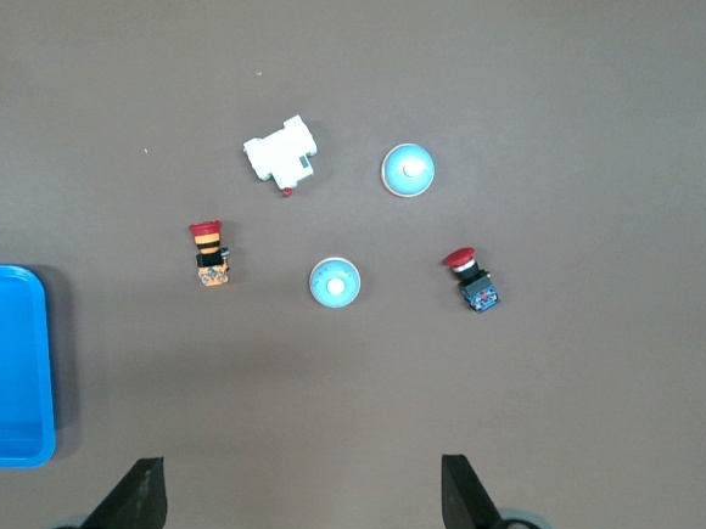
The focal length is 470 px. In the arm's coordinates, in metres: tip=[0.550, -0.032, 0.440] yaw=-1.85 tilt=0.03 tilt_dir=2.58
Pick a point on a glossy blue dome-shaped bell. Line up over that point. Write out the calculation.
Glossy blue dome-shaped bell: pixel (408, 164)
Where the gripper would land: (324, 295)
Gap right in the picture ≈ 0.101 m
Gap up in the picture ≈ 0.153 m
Picture right, in the arm's axes = (cos(yaw), sin(yaw)) = (cos(-1.85), sin(-1.85)) = (-0.276, -0.961)
Picture up, in the arm's axes = (-sin(yaw), cos(yaw)) = (0.961, -0.276)
Move = gap right × picture right + gap up × picture up = 0.101 × (-0.276, -0.961) + 0.153 × (0.961, -0.276) = (0.119, -0.139) m
Target = tip + move = (0.550, -0.032) + (0.119, -0.139) = (0.669, -0.171) m
Length of the move = √(0.119² + (-0.139)²) = 0.183 m
Lined up before the move (within 0.02 m)? 0.183 ≥ 0.02, so no
